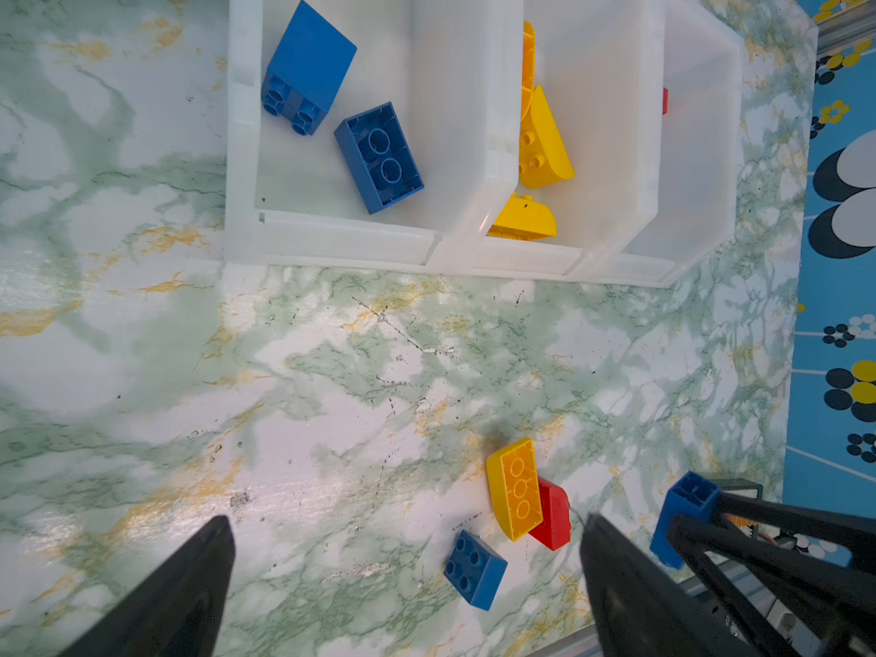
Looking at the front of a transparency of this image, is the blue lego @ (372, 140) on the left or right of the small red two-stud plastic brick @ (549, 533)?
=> left
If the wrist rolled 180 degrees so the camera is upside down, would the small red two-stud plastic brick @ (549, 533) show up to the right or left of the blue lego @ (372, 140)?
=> left
